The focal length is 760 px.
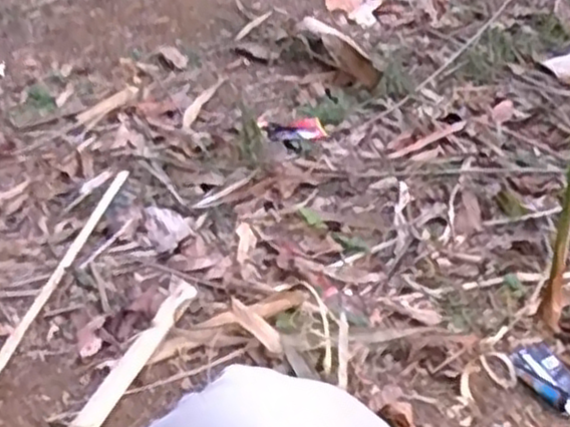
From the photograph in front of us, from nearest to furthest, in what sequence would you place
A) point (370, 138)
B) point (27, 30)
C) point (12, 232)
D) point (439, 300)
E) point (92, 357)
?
point (92, 357)
point (439, 300)
point (12, 232)
point (370, 138)
point (27, 30)

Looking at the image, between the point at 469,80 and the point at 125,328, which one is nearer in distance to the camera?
the point at 125,328

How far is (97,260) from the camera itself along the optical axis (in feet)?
3.522

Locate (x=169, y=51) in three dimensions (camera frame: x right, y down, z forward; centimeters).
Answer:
(-25.1, -35.2, 165.2)

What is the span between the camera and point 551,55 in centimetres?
160.1

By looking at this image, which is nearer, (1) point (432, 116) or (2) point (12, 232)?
(2) point (12, 232)

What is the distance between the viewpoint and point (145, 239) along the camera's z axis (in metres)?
1.105

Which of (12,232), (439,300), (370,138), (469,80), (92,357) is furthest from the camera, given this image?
(469,80)

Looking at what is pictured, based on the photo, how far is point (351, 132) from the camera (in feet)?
4.577

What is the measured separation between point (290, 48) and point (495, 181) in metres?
0.606

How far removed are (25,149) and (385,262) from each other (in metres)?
0.694

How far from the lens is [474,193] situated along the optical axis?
4.004ft

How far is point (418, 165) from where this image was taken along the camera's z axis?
4.216ft

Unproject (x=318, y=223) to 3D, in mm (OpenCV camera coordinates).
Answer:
(51, 14, 1144)

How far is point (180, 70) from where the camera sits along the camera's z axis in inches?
63.17

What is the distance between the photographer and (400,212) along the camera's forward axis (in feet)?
3.905

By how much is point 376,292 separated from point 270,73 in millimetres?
728

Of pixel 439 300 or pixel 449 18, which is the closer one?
pixel 439 300

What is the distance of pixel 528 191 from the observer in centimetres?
122.5

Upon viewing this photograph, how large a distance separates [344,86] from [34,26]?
2.616ft

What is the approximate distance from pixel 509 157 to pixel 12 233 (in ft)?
2.684

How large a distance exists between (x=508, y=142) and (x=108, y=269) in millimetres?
730

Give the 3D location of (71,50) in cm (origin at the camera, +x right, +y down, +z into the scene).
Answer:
(-48.1, -36.9, 172.8)
